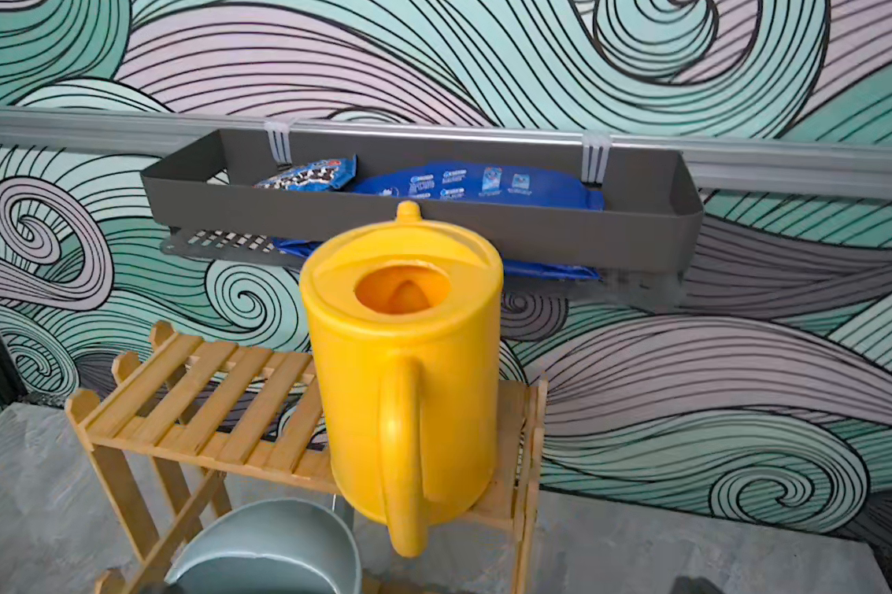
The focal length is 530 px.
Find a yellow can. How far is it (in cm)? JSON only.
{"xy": [400, 285], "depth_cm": 25.8}
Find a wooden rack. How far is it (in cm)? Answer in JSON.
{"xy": [159, 417], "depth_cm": 35.0}
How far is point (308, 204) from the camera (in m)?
0.368
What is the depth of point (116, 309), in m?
0.707
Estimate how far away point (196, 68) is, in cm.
51.2
